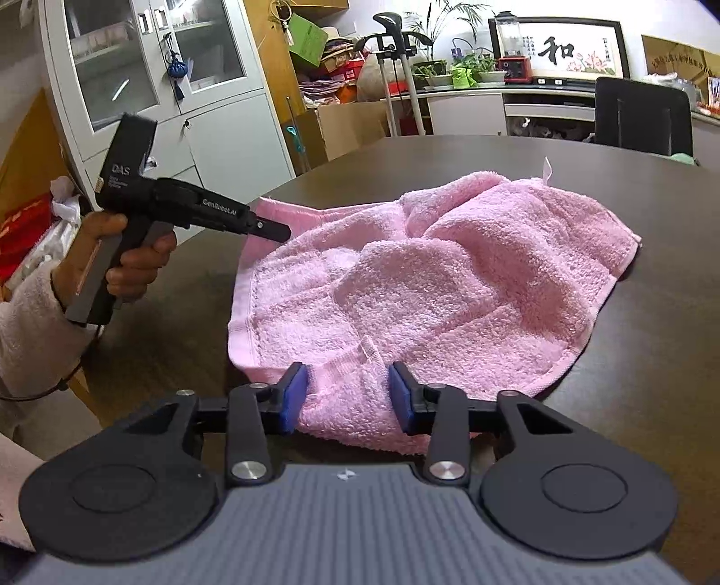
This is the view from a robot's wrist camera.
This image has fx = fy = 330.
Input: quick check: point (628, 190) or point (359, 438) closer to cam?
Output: point (359, 438)
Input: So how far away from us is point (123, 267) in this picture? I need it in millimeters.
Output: 232
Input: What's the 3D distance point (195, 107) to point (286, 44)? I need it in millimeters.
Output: 1057
